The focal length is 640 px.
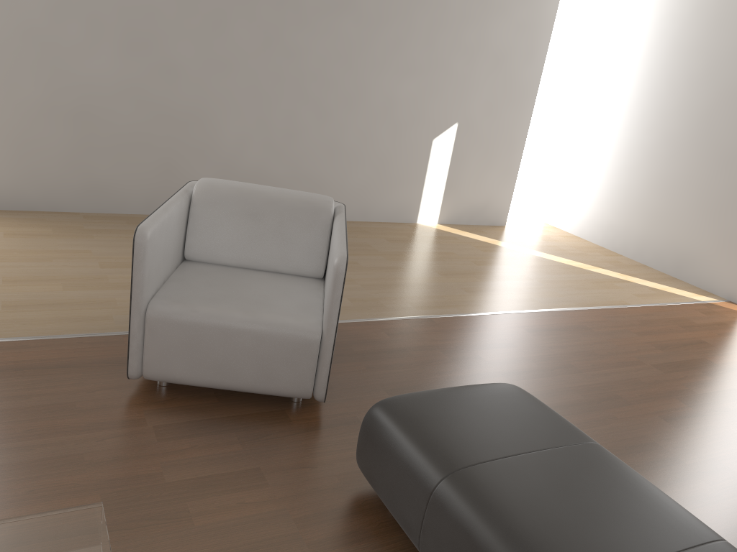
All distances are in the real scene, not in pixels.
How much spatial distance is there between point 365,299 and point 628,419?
1.58 m

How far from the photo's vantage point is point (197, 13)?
4.36m

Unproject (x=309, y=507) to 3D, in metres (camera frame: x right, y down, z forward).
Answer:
(-0.18, 0.72, 1.99)

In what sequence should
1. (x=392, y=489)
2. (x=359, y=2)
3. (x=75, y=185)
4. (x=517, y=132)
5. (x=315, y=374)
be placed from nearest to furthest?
1. (x=392, y=489)
2. (x=315, y=374)
3. (x=75, y=185)
4. (x=359, y=2)
5. (x=517, y=132)

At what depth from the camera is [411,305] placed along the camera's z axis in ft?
12.5

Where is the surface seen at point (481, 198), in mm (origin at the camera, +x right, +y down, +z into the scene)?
(1082, -739, 6095)

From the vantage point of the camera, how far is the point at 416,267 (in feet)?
15.0

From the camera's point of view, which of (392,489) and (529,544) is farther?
(392,489)

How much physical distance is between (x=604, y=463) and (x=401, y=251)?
3126 mm

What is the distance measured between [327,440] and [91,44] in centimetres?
322

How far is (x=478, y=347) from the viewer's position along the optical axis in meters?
3.39

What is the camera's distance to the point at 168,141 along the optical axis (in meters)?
4.58

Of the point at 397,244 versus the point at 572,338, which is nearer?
the point at 572,338

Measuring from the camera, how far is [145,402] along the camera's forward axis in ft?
7.83

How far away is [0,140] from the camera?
161 inches

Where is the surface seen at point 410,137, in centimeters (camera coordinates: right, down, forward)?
(36, -119, 549)

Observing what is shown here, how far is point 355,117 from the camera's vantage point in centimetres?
519

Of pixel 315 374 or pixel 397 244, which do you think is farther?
pixel 397 244

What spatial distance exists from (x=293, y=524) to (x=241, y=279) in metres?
1.12

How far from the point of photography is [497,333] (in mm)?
3625

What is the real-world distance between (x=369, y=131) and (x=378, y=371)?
287cm

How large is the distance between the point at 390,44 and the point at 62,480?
4.17 meters

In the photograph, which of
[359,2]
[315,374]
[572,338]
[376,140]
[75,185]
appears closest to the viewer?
[315,374]
